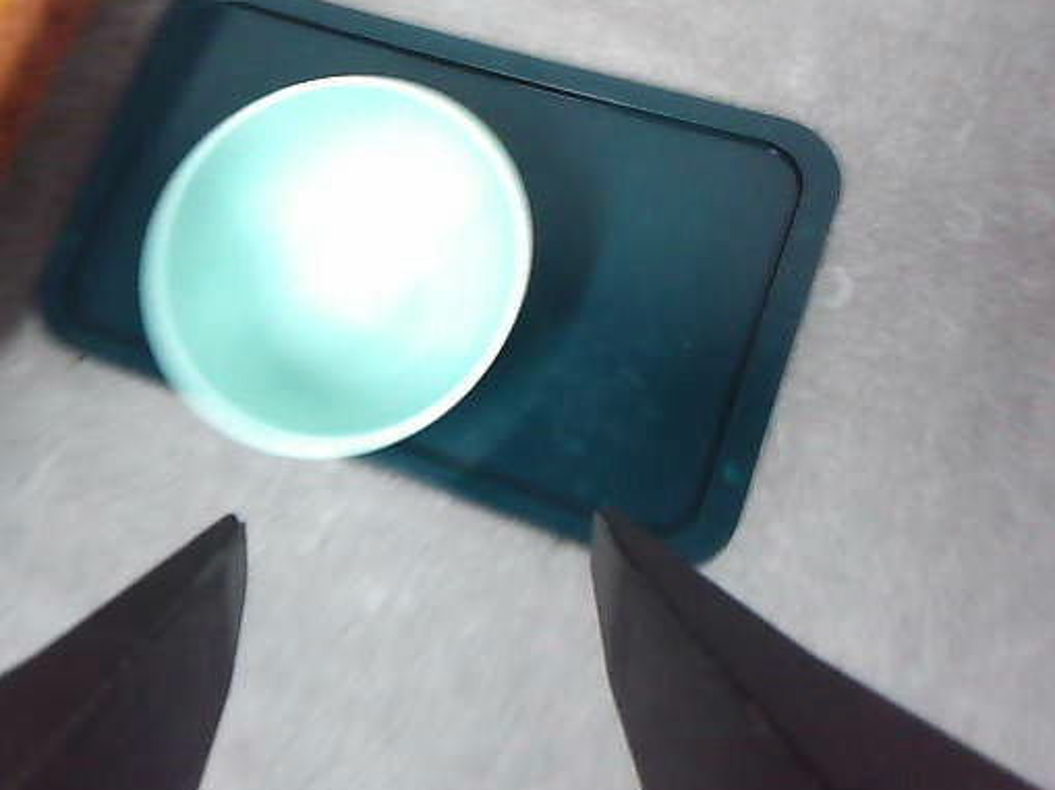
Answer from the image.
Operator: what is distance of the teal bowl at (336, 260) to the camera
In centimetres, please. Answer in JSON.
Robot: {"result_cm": 34.4}
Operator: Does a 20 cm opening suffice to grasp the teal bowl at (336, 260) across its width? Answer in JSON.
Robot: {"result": true}
